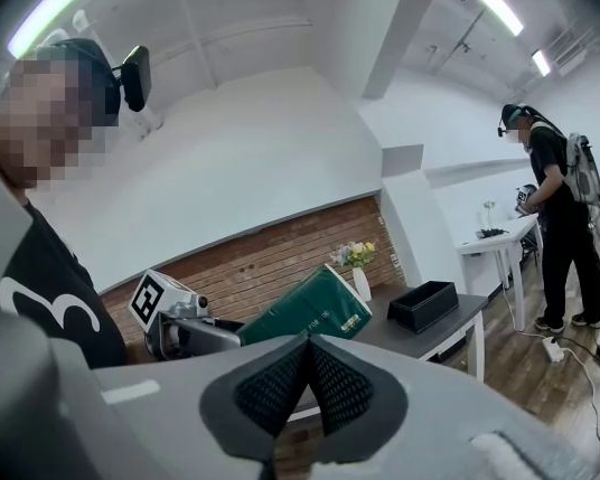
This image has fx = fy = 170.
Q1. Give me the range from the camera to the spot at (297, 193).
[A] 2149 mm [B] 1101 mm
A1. [B] 1101 mm

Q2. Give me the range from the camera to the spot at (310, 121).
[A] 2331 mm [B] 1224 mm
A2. [B] 1224 mm

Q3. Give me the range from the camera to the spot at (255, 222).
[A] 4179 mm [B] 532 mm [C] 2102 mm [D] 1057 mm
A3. [D] 1057 mm

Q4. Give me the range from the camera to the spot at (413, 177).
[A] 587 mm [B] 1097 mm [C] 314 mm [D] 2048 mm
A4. [B] 1097 mm

